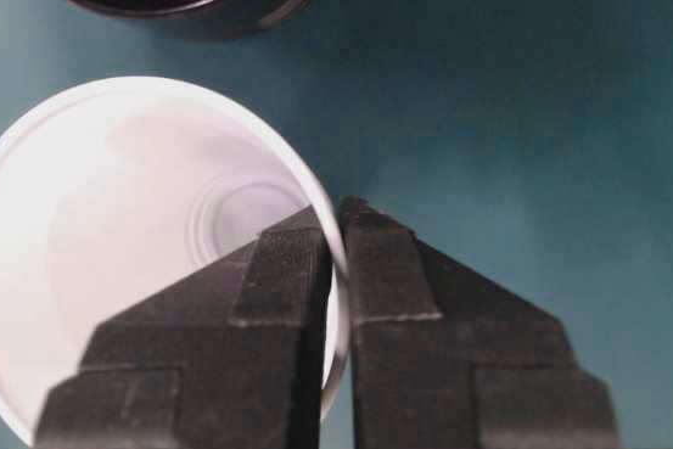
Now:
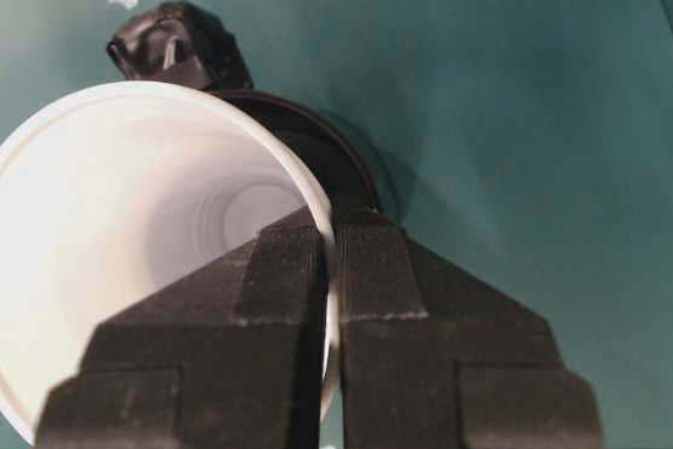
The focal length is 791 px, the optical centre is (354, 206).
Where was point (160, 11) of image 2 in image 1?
out of view
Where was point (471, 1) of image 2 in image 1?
out of view
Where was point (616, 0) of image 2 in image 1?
out of view
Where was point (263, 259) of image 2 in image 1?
on the gripper
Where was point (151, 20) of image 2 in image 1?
out of view
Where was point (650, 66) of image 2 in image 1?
out of view
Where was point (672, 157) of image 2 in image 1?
out of view
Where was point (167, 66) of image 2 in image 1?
out of view
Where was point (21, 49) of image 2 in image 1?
out of view
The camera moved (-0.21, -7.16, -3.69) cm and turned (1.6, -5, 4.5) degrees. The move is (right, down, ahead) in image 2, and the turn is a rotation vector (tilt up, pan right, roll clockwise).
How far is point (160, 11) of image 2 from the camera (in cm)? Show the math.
Match in image 1: out of view, so can't triangulate
Depth by eye ≈ 19.4 cm
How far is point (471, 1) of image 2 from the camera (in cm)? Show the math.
Match in image 1: out of view, so can't triangulate
Depth by eye ≈ 24.9 cm
